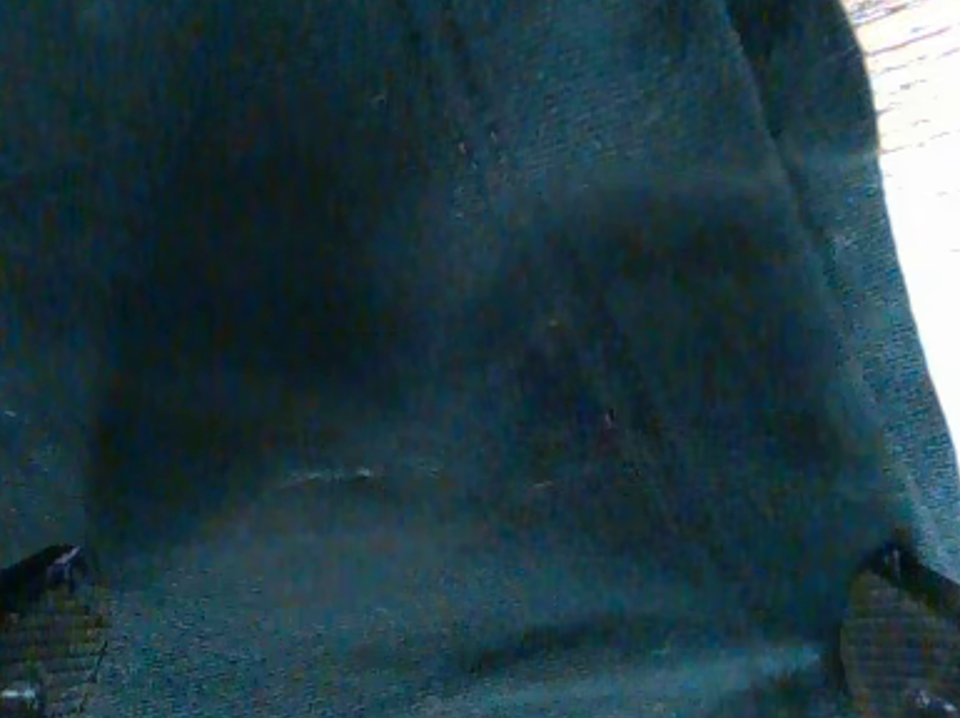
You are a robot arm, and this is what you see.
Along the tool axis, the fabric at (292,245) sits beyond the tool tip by 1.0 cm.
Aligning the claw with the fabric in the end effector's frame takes 2.0 cm left and 4.0 cm up.
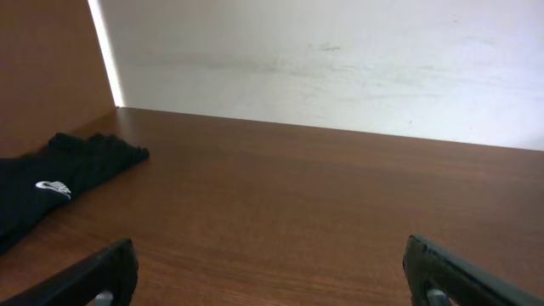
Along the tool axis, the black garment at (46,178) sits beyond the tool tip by 25.6 cm.
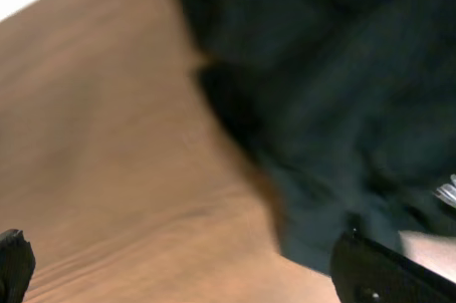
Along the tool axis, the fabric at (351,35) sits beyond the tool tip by 20.3 cm.
